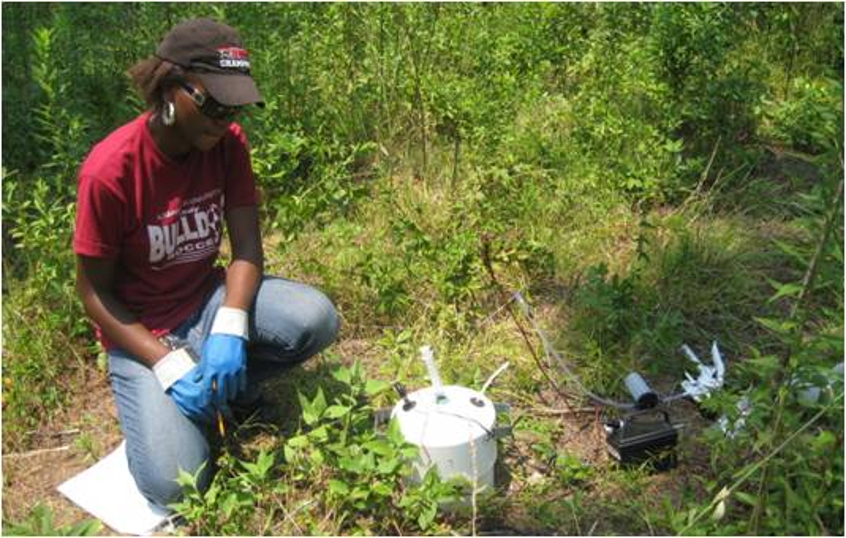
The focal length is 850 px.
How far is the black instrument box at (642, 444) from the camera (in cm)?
234.8
